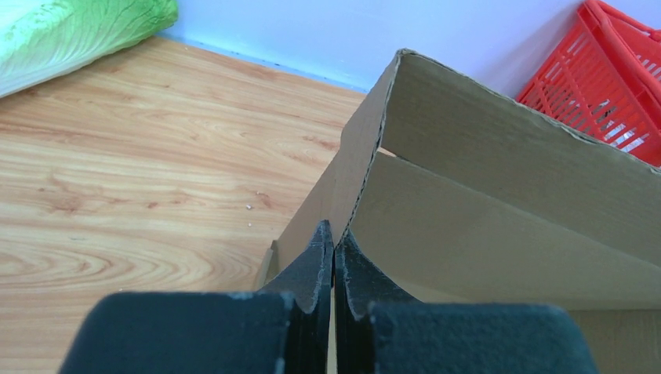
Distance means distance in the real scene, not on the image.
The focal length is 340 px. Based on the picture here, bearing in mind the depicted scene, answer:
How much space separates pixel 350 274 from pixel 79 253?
0.984 ft

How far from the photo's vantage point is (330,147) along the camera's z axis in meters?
0.472

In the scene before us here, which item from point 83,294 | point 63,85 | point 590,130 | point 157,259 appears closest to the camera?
point 83,294

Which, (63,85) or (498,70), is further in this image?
(498,70)

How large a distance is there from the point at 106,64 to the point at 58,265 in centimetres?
25.5

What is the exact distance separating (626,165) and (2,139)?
48.2cm

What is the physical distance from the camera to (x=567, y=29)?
53.2 cm

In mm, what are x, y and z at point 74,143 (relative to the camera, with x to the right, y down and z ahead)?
(-258, -44, 344)

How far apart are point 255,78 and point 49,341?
0.379m

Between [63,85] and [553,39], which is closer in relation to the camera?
[63,85]

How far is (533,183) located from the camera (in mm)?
178

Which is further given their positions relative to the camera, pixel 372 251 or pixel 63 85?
pixel 63 85

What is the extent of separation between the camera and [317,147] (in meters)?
0.462

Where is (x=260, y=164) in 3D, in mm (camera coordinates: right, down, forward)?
(-84, -27, 412)

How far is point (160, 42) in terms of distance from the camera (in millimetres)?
468

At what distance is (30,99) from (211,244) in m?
0.243

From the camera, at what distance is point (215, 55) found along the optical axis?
491 mm

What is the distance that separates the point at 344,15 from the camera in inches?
19.66

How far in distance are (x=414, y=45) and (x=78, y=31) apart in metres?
0.445

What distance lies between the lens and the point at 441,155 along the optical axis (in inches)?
6.43

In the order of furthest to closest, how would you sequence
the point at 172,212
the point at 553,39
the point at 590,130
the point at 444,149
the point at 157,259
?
the point at 553,39, the point at 590,130, the point at 172,212, the point at 157,259, the point at 444,149

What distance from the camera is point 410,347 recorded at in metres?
0.030

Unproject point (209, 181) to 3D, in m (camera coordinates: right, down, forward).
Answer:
(-0.133, -0.006, 0.375)
